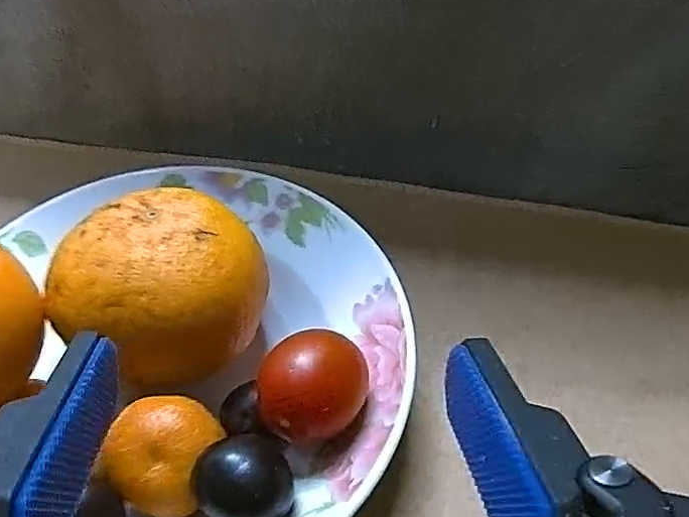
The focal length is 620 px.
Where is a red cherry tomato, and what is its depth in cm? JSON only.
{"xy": [313, 376], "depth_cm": 15.9}
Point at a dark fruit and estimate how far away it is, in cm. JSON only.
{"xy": [241, 476], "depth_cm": 14.2}
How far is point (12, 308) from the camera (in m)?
0.17
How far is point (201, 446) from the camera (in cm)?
16.0
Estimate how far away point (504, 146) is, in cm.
22.8
